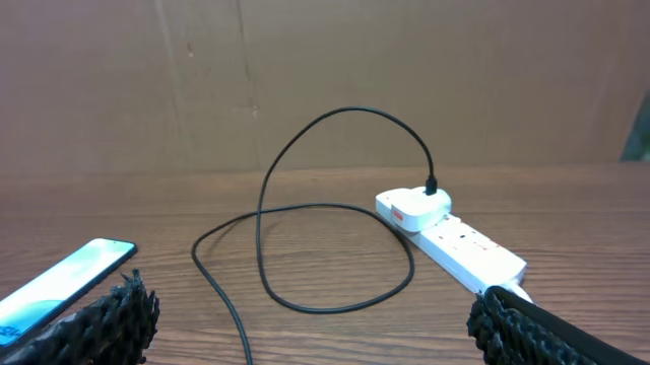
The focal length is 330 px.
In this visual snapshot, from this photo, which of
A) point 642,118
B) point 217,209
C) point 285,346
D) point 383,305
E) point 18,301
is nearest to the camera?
point 285,346

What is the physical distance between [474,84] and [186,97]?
515 mm

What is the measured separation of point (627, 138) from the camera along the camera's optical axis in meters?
0.579

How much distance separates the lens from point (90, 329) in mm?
69

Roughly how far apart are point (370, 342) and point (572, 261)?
10.05 inches

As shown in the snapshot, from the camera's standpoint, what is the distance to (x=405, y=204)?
1.293 feet

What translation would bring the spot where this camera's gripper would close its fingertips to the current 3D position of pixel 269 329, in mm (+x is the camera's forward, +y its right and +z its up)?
(213, -49, -104)

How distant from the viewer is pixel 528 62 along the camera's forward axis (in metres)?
0.540

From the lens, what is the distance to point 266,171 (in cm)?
64.0

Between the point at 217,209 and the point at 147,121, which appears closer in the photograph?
the point at 217,209

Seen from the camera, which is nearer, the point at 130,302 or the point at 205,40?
the point at 130,302

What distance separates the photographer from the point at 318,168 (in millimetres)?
641

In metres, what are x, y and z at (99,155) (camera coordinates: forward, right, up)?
(0.671, -0.458, 0.053)

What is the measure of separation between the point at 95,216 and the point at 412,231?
487mm

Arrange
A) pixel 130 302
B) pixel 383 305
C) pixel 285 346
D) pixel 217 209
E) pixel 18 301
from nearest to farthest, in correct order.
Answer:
pixel 130 302 < pixel 285 346 < pixel 383 305 < pixel 18 301 < pixel 217 209

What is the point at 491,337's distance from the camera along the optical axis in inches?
3.56

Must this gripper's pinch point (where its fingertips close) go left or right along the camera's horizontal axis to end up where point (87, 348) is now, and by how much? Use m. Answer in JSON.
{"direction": "left", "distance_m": 0.048}

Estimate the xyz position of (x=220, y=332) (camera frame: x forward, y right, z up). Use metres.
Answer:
(0.308, -0.095, -0.142)

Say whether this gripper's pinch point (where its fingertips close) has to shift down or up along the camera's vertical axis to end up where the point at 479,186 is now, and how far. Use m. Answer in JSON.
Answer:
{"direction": "up", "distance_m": 0.027}

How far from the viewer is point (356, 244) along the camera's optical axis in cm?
41.7

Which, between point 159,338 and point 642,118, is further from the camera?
point 642,118

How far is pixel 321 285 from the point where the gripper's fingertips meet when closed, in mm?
272

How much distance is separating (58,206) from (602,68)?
945 mm

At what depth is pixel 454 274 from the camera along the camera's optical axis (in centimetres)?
35.1

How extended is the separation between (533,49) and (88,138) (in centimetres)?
83.3

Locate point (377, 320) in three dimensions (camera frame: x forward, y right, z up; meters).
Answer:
(0.308, 0.052, -0.131)

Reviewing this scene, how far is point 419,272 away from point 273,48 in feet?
1.405
